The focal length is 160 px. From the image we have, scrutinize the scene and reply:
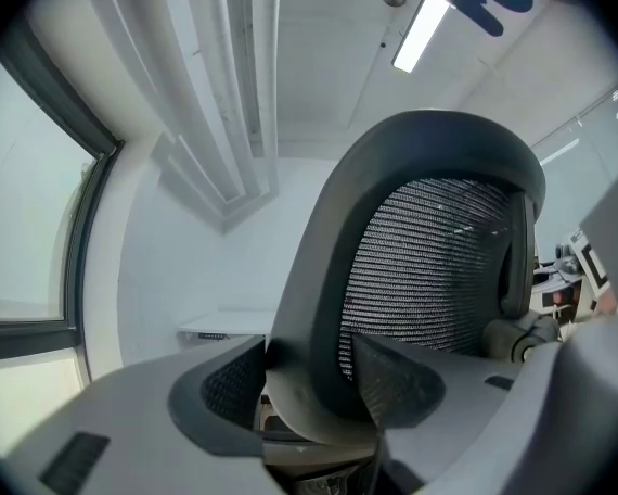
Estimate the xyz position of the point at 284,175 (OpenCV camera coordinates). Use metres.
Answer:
(-0.257, -0.772, 1.664)

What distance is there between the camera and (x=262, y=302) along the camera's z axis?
1.34m

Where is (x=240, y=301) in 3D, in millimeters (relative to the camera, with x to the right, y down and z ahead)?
(-599, 464, 1310)

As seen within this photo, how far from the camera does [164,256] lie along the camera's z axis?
0.66 m

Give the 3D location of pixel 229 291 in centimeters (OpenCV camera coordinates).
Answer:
(-70.0, 38.2, 131.6)

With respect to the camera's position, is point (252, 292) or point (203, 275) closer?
point (203, 275)

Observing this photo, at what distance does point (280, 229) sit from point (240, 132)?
86.5 centimetres

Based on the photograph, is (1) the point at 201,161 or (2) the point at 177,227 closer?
(2) the point at 177,227

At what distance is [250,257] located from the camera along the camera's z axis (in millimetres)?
1414

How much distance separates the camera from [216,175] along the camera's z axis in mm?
1196

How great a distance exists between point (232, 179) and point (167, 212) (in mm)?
757

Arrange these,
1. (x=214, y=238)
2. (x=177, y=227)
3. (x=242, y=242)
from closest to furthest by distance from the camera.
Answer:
(x=177, y=227) → (x=214, y=238) → (x=242, y=242)

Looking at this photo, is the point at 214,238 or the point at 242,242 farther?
the point at 242,242

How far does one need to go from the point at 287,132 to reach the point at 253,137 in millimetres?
458

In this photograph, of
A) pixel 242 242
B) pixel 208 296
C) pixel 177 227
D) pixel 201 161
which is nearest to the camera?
pixel 177 227

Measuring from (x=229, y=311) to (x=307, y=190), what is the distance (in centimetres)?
137.8

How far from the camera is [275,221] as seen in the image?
5.005ft

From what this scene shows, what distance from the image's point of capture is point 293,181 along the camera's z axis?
5.437 ft

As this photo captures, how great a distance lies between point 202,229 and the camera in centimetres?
108.1

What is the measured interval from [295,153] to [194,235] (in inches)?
56.10

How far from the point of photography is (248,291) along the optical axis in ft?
4.40

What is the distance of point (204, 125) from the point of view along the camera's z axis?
0.76 m

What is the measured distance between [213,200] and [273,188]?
0.56m
